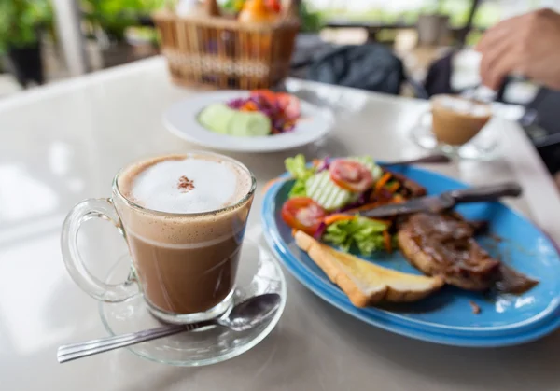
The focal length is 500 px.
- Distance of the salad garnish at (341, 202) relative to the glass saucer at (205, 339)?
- About 208 millimeters, straight-line.
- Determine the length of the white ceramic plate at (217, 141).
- About 202 millimeters, I think.
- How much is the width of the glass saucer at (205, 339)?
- About 123 millimeters across.
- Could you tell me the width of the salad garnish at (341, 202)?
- About 116 millimeters across.
